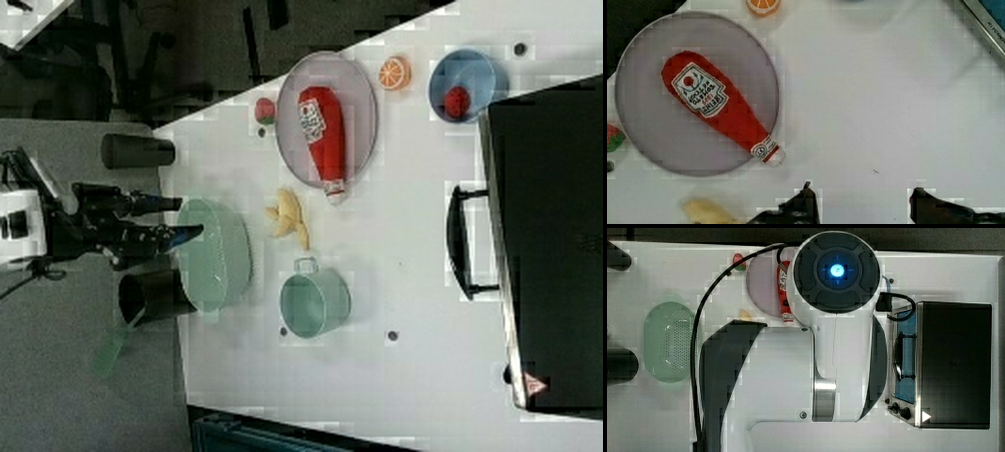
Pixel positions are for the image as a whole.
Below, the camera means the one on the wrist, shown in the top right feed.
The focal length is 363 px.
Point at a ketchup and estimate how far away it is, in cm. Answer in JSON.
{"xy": [717, 103], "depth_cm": 52.0}
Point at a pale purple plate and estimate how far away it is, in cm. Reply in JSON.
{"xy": [651, 142], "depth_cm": 54.1}
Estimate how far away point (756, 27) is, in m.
0.57
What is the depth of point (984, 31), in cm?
56.6
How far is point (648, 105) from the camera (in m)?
0.54
